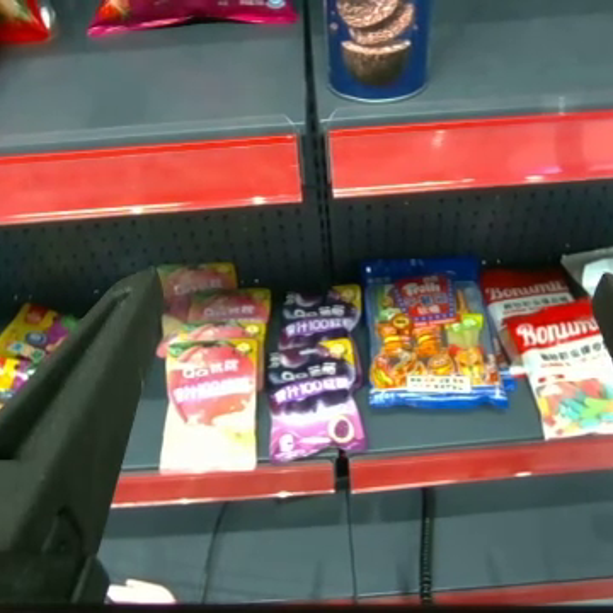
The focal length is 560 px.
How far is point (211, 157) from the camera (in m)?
0.369
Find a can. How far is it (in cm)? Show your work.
Location: (377, 28)
Edges: (329, 51), (428, 51)
Apparent span = 428 - 329 = 99 px
Physical span ≈ 6.5 cm
Depth = focal length * physical span / apparent span = 560 * 6.5 / 99 = 36.8 cm
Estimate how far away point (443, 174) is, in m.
0.378
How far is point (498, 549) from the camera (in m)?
1.001
